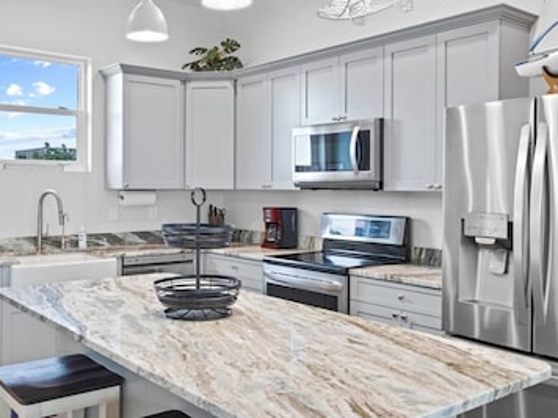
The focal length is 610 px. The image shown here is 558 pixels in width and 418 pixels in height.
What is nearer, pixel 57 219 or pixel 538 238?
pixel 538 238

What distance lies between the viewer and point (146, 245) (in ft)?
16.7

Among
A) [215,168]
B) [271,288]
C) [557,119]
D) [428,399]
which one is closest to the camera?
[428,399]

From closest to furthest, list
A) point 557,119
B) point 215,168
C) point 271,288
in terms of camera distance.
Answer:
point 557,119 < point 271,288 < point 215,168

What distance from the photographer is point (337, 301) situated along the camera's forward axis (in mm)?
3667

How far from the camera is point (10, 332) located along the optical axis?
3896 millimetres

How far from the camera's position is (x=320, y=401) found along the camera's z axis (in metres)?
1.36

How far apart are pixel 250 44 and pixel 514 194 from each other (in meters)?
3.37

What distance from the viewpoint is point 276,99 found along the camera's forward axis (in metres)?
4.65

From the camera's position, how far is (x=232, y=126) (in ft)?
16.6

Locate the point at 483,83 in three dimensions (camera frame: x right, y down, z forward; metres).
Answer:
(1.10, -0.68, 3.31)

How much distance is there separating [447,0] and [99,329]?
309cm

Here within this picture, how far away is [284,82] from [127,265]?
180 cm

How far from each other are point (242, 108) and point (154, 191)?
1.05 meters

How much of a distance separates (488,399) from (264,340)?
68 cm

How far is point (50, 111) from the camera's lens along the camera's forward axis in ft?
15.6

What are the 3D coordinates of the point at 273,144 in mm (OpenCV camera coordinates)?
(-45, -499, 4695)

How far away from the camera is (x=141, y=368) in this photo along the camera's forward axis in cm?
158

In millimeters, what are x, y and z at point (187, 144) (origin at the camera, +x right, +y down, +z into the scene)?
(-770, -540, 5051)

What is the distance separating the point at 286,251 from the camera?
4641 millimetres

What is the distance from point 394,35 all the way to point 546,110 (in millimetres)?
1399

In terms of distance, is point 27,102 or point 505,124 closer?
point 505,124
